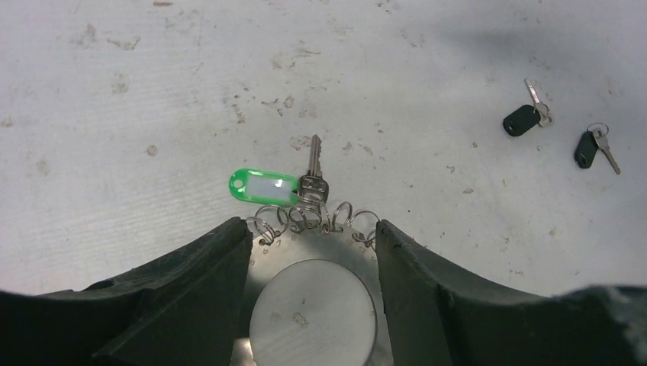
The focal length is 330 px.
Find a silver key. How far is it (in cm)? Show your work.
Location: (598, 135)
Endpoints: (596, 128), (615, 172)
Span in the image = sqrt((615 - 596)^2 + (172 - 128)^2) = 48 px
Physical span: about 5.1 cm
Distance from the camera = focal length * physical span / span in the image = 330 * 5.1 / 48 = 35.1 cm
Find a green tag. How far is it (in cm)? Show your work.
Location: (262, 187)
Endpoints: (229, 182), (294, 192)
Span in the image = sqrt((294 - 229)^2 + (192 - 182)^2) = 66 px
Physical span: about 4.5 cm
Distance from the camera = focal length * physical span / span in the image = 330 * 4.5 / 66 = 22.5 cm
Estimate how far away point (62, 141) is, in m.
0.20
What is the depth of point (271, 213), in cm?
22.4
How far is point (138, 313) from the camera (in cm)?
6.1
